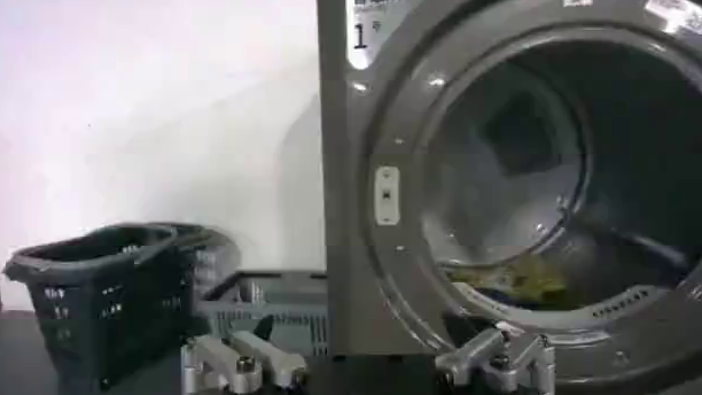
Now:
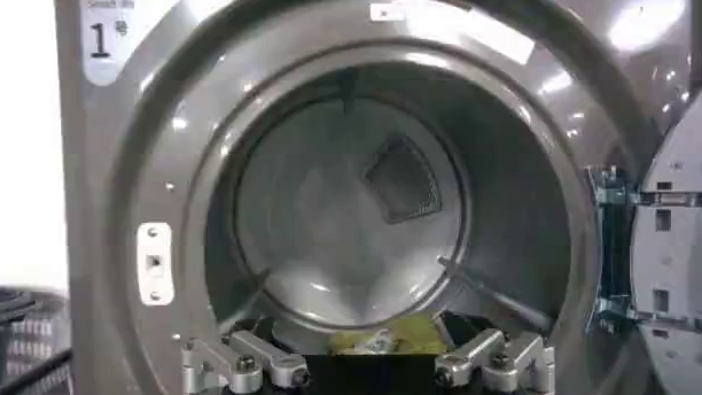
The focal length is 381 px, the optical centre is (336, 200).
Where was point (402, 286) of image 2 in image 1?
[517, 232]
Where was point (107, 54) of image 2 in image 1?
[365, 46]
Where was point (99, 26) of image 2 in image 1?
[360, 26]
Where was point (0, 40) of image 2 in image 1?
[175, 23]
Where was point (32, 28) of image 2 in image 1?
[199, 10]
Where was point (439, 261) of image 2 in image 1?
[558, 210]
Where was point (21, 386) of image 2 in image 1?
[215, 296]
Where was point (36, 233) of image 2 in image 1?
[203, 182]
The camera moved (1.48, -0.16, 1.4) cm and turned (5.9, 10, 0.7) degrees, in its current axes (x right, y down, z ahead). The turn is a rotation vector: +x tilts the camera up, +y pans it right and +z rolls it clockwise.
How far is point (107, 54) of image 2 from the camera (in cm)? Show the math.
Match in image 1: (365, 46)
Lens distortion: small
With the camera's turn undone = (365, 46) rotated by (-5.9, -10, -0.7) degrees = (297, 90)
Shift in x = 297 - 107 = 190 px
Pixels from centre = 297 - 336 = -39 px
Depth = (focal length · move right - pixels from centre · move ahead) / shift = (381 · 1.48 - (-39) · 1.4) / 190 = (563.88 - (-54.6)) / 190 = 618.48 / 190 = 3.3 cm
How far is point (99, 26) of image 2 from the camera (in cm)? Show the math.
Match in image 1: (360, 26)
Lens distortion: small
With the camera's turn undone = (360, 26) rotated by (-5.9, -10, -0.7) degrees = (292, 71)
Shift in x = 292 - 99 = 193 px
Pixels from centre = 292 - 336 = -44 px
Depth = (focal length · move right - pixels from centre · move ahead) / shift = (381 · 1.48 - (-44) · 1.4) / 193 = (563.88 - (-61.6)) / 193 = 625.48 / 193 = 3.2 cm
